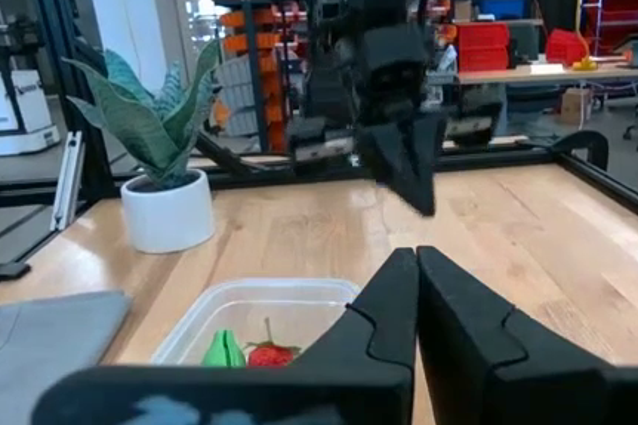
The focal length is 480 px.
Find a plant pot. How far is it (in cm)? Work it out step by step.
Location: (168, 216)
Edge pixels: (125, 217), (210, 207)
Size in the image = sqrt((210 - 125)^2 + (217 - 207)^2) = 86 px
Real size: about 9.3 cm
Distance from the camera = focal length * real size / size in the image = 480 * 9.3 / 86 = 51.9 cm
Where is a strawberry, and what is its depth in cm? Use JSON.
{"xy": [270, 354], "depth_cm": 32.2}
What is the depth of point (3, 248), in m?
2.618
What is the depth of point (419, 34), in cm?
36.3
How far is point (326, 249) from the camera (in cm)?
53.3
